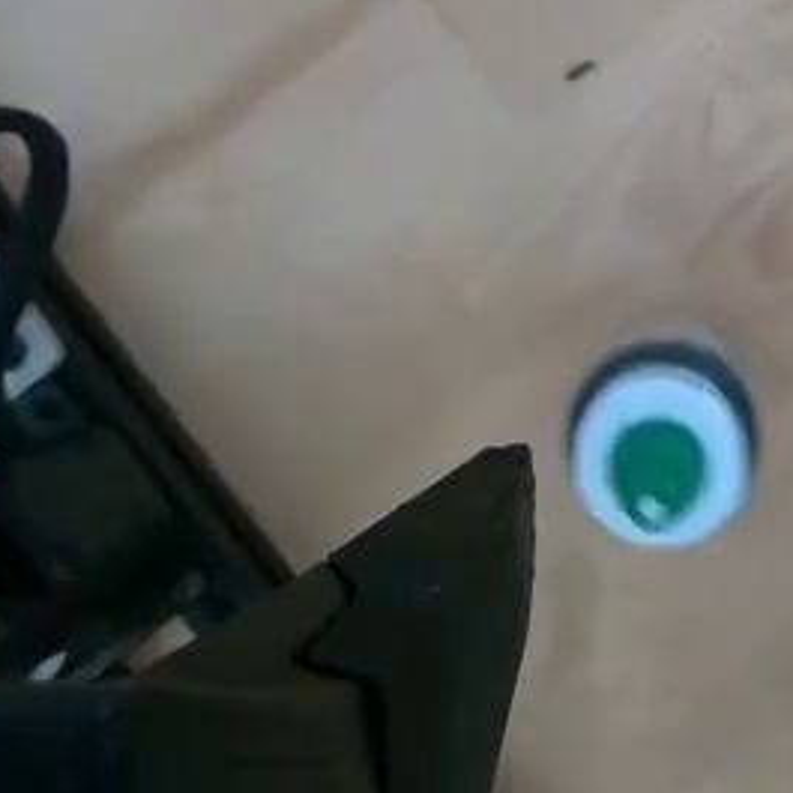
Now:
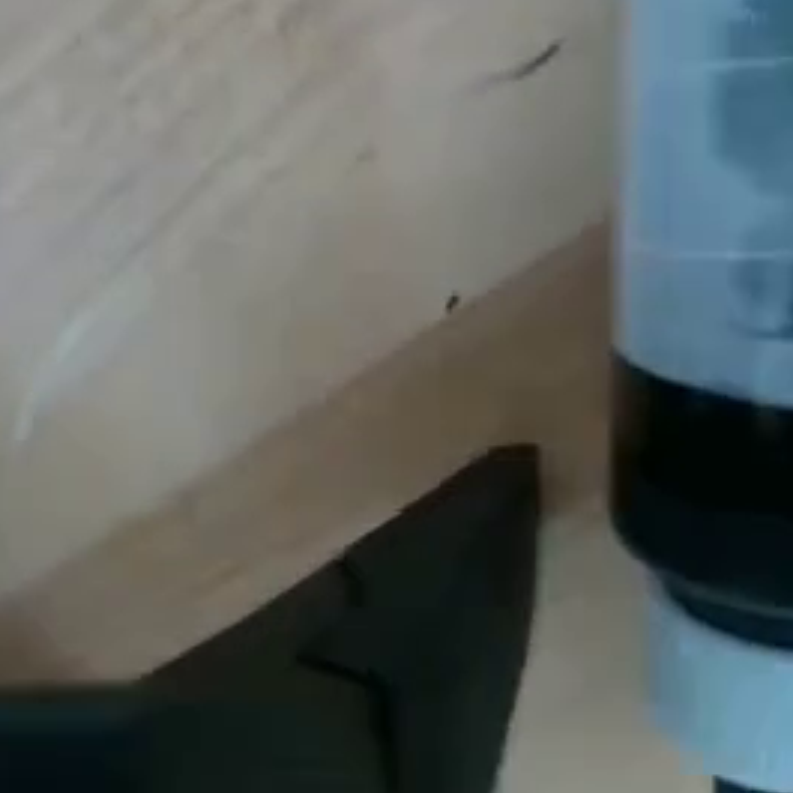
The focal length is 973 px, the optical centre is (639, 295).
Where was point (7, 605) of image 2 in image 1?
out of view
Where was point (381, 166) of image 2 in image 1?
out of view
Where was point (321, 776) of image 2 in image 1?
on the gripper
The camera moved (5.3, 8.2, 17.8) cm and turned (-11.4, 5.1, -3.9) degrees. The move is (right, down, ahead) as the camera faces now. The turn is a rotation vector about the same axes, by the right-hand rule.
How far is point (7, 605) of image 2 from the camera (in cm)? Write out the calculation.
Same point in image 1: out of view, so can't triangulate
Depth by eye ≈ 11.3 cm
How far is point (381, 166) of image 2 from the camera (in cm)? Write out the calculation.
Same point in image 1: out of view, so can't triangulate
Depth by eye ≈ 10.2 cm
